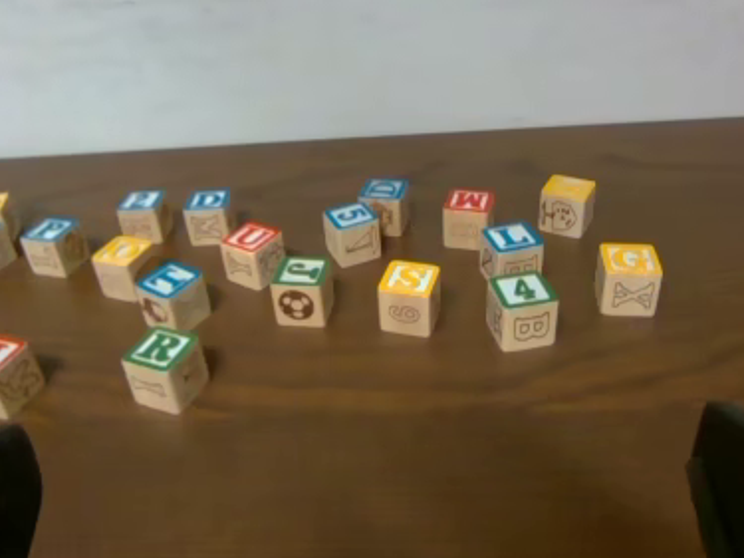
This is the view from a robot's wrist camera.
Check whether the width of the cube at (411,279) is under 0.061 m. yes
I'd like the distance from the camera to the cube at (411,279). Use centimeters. The camera is 36.3 cm from the cube at (411,279).
